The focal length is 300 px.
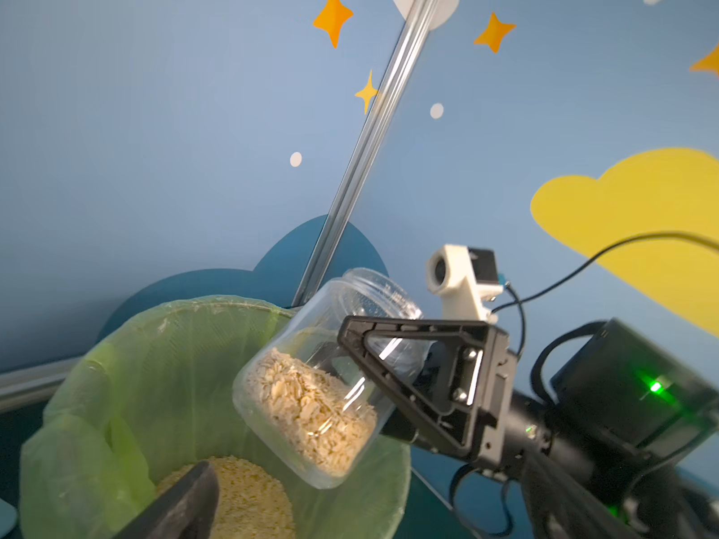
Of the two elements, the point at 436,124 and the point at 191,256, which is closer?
the point at 191,256

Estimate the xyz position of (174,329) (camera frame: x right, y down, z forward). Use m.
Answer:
(-0.161, 0.050, 0.265)

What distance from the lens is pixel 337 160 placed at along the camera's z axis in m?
0.589

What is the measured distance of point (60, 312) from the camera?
375mm

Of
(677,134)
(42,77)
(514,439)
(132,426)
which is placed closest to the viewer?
(514,439)

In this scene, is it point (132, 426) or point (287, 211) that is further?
point (287, 211)

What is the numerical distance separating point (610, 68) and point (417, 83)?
29.0 centimetres

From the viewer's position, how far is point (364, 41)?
19.52 inches

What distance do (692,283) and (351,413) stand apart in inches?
19.78

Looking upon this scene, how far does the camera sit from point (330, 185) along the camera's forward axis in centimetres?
61.2

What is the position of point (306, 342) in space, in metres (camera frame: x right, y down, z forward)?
(-0.029, 0.039, 0.167)

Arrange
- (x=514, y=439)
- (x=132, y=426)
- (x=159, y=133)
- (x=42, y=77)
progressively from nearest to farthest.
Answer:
(x=514, y=439) → (x=132, y=426) → (x=42, y=77) → (x=159, y=133)

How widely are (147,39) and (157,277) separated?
0.271 metres

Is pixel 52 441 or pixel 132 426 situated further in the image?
pixel 132 426

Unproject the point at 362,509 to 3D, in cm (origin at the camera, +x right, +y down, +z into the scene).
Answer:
(0.4, 19.9, 25.4)

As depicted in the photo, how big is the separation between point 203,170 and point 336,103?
23.8 cm

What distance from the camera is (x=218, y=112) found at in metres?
0.391

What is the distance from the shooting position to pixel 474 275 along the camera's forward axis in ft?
0.674

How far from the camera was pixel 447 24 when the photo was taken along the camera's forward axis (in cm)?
54.6

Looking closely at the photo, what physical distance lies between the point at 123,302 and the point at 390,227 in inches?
17.97

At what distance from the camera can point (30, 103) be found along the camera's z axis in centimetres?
27.6

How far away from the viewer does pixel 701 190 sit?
1.269 ft

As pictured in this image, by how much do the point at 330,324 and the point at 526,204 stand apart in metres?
0.453
